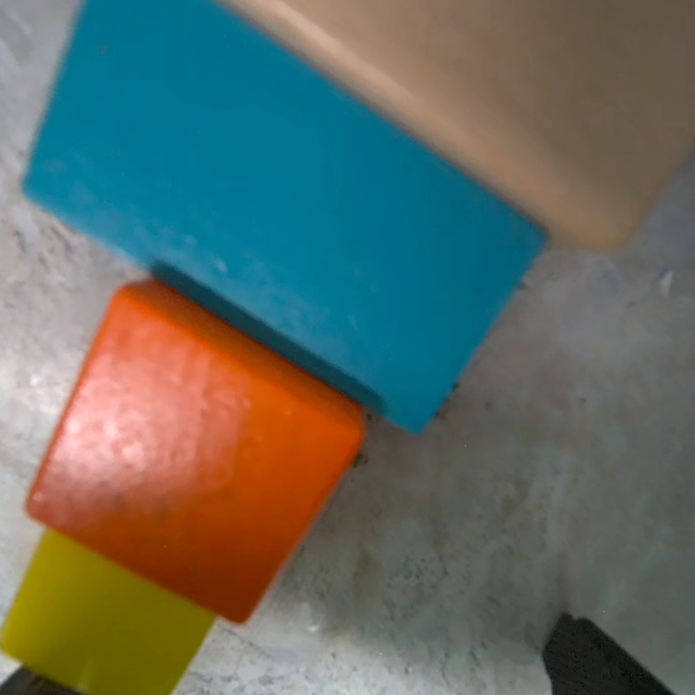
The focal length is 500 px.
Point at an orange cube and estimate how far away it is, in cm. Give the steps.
Location: (205, 445)
Opposite edges: (132, 569), (253, 340)
Span in pixels = sqrt((253 - 132)**2 + (569 - 340)**2) = 259 px
Physical span ~ 3.1 cm
Distance = focal length * physical span / span in pixels = 500 * 3.1 / 259 = 6.0 cm
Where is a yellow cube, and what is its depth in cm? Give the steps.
Location: (101, 630)
Opposite edges: (20, 588), (182, 674)
Span in pixels = sqrt((182 - 20)**2 + (674 - 588)**2) = 183 px
Physical span ~ 2.5 cm
Distance = focal length * physical span / span in pixels = 500 * 2.5 / 183 = 6.8 cm
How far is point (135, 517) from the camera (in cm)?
6.1
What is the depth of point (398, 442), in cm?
8.8
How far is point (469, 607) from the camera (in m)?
0.096
